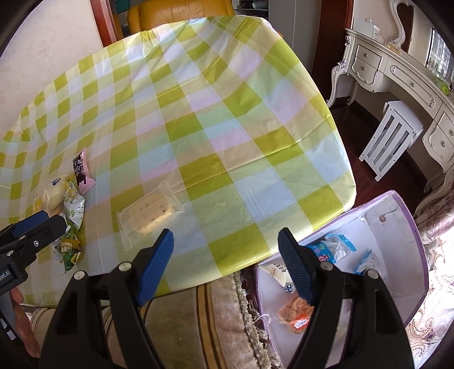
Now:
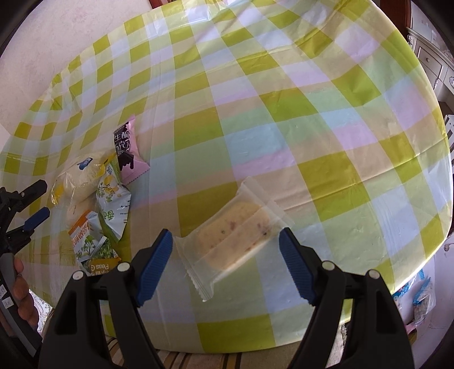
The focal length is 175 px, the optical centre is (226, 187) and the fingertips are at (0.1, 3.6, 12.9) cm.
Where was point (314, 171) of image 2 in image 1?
[189, 170]
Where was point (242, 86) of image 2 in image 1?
[156, 118]
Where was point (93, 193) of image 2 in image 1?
[62, 202]
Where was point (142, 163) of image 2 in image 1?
[91, 180]
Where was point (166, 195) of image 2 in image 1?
[105, 198]
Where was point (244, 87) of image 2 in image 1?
[156, 119]
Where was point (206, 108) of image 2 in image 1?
[131, 138]
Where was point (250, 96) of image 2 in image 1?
[158, 125]
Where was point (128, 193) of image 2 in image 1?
[83, 198]
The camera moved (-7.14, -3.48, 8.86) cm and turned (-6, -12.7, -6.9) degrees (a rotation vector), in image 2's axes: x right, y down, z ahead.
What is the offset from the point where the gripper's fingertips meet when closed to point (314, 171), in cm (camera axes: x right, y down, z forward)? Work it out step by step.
Same point in image 1: (189, 170)
Lens distortion: too large to triangulate
Depth by eye ≈ 14.0 cm
Right of the camera ≈ 7.8 cm
Down from the camera ≈ -1.3 cm
Offset = (right, down, depth) − fingertips = (7.8, -1.3, 14.0) − (0.1, 3.6, 12.9) = (7.7, -4.9, 1.1) cm
If I closed now, would that point be between the fingertips? no
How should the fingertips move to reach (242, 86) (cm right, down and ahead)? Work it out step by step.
Same point in image 1: (156, 118)
Lens distortion: too large to triangulate
Depth by eye ≈ 21.2 cm
Right of the camera ≈ 2.3 cm
Down from the camera ≈ -13.9 cm
Offset = (right, down, depth) − fingertips = (2.3, -13.9, 21.2) − (0.1, 3.6, 12.9) = (2.2, -17.5, 8.3) cm
If I closed now, would that point be between the fingertips? no
